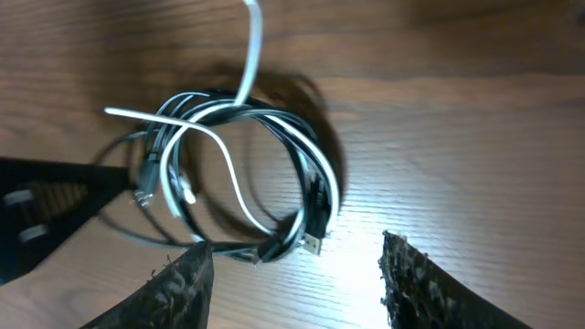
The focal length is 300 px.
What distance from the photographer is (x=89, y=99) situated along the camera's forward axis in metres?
0.267

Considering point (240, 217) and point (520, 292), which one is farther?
point (240, 217)

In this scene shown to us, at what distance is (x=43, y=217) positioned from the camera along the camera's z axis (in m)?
0.168

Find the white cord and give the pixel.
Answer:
[239, 196]

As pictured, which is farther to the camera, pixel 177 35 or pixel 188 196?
pixel 188 196

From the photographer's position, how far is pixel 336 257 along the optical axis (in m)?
0.208

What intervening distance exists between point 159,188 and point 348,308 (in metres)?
0.183

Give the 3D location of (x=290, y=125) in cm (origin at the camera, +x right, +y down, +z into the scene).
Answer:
(0.0, -2.3, 18.2)

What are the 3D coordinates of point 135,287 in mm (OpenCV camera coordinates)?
(-162, 130, 309)

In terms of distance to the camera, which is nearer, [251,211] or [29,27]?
[251,211]

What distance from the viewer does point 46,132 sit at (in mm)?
303

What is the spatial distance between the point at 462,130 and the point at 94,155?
30.7 centimetres

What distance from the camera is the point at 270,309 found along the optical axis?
0.244 metres

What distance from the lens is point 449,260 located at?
179 mm

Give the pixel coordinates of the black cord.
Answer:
(316, 174)

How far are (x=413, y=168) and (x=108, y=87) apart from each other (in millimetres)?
252

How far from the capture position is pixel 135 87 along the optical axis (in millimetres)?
242

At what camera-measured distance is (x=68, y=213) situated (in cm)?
18.2

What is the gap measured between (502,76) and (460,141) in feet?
0.122
